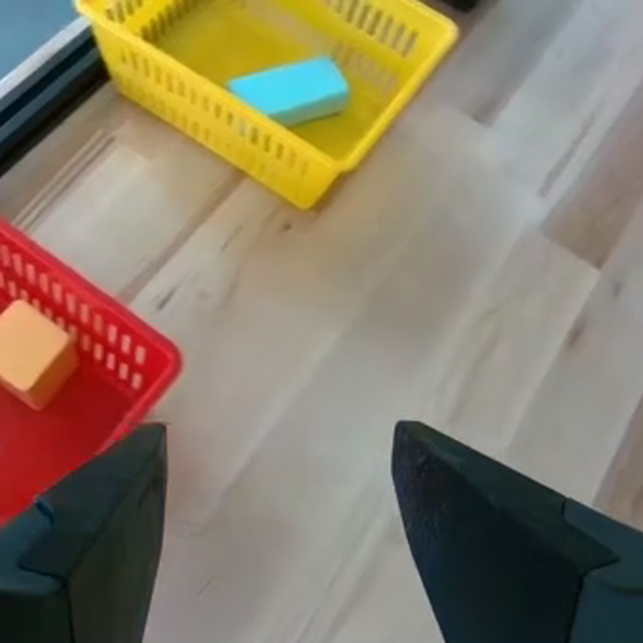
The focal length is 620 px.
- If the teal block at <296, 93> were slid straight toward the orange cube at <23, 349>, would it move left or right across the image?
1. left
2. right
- 1. left
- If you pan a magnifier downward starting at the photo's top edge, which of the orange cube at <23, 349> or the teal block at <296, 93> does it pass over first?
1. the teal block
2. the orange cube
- 1. the teal block
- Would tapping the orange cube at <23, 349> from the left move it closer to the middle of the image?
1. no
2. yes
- 2. yes
